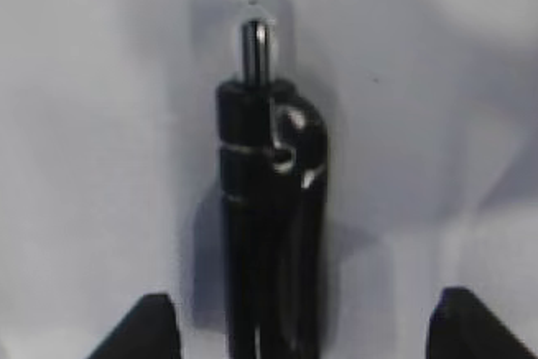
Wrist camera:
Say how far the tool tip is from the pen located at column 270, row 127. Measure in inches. I estimate 1.2 inches.
